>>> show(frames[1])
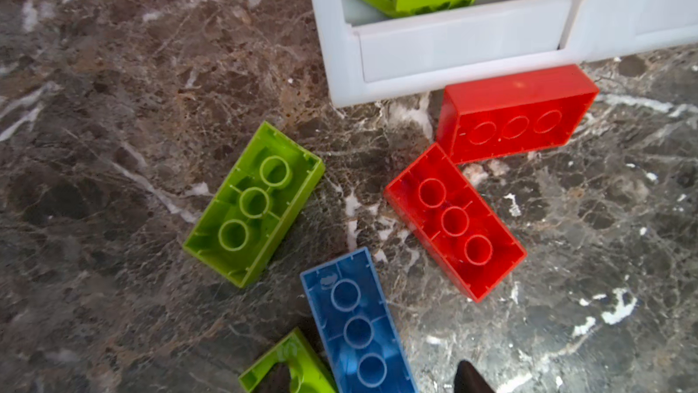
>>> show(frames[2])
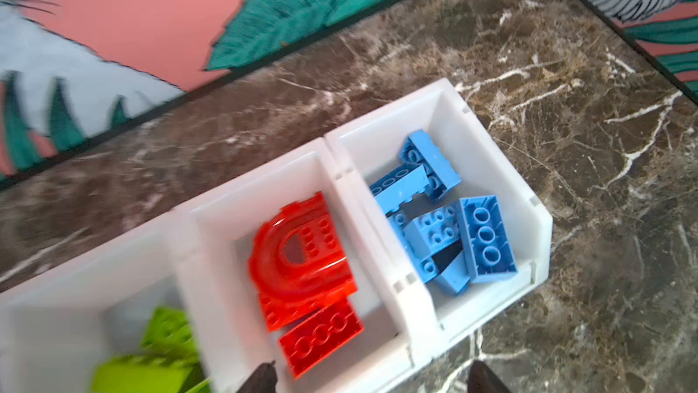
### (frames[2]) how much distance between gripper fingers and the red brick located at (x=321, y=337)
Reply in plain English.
Estimated at 15.5 cm.

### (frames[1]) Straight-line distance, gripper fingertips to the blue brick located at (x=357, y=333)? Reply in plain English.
About 3.7 cm.

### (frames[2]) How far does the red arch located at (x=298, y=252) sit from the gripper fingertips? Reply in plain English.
Around 17.3 cm, I'd say.

